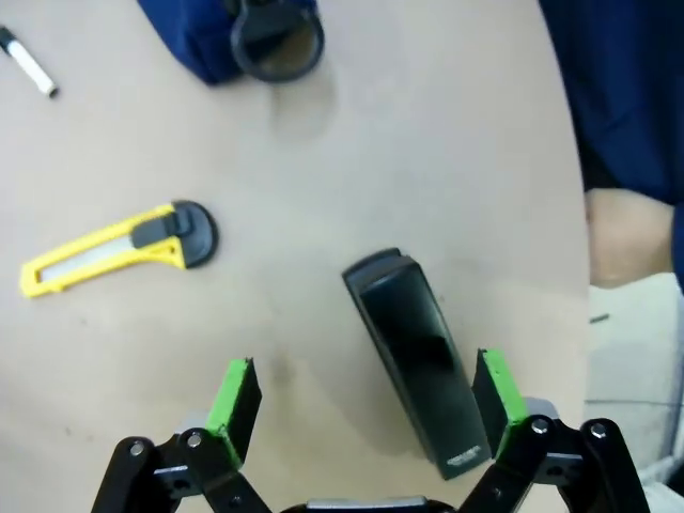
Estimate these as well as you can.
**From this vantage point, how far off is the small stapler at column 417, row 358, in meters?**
0.151 m

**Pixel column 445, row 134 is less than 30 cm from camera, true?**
yes

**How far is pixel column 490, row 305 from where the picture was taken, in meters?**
0.202 m

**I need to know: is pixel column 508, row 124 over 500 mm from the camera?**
no

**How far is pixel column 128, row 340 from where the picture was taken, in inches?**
7.9 in

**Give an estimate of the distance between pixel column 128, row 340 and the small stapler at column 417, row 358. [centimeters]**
16.1 cm

